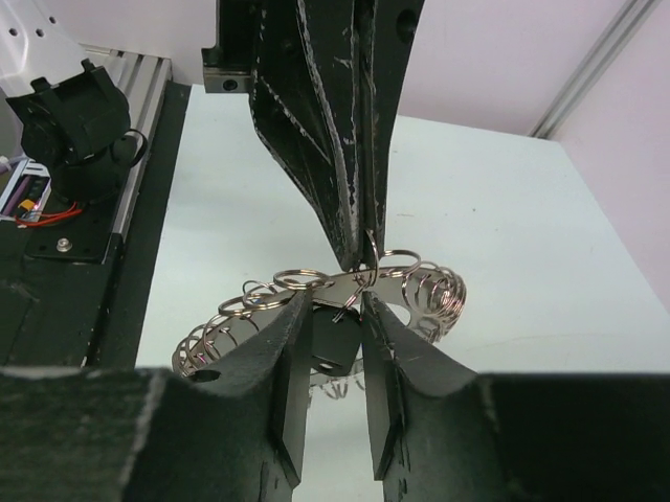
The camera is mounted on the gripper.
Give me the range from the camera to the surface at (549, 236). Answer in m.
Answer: The surface at (549, 236) lies at roughly 0.626 m from the camera.
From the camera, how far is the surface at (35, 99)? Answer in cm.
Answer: The distance between the lens and the surface at (35, 99) is 34.1 cm.
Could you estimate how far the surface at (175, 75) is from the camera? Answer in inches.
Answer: The surface at (175, 75) sits 27.3 in from the camera.
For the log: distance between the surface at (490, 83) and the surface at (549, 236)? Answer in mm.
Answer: Measured in 3D, the distance from the surface at (490, 83) to the surface at (549, 236) is 322 mm.
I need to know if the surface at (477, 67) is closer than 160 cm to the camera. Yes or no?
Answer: yes
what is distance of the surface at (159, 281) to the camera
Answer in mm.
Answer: From where the picture was taken, the surface at (159, 281) is about 429 mm away.
